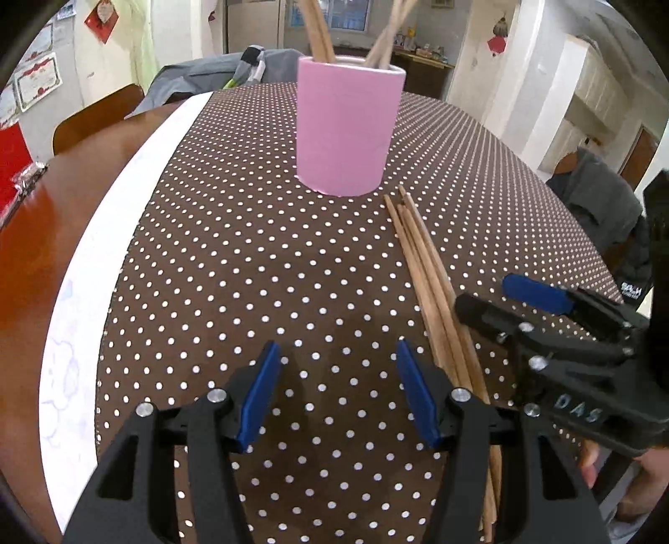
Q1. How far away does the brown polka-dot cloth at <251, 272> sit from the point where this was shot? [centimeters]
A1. 15.2 centimetres

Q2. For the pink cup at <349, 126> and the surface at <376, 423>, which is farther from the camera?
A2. the pink cup at <349, 126>

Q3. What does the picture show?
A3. Black grippers with blue tips are over a table with a polka-dot cloth, a pink cup and several wooden sticks.

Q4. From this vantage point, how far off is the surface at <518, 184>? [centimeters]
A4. 28.6 centimetres

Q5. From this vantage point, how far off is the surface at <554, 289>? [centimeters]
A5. 12.8 centimetres

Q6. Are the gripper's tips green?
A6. No, they're blue.

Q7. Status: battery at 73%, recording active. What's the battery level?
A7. 73%

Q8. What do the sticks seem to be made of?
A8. Wood, by the look of it.

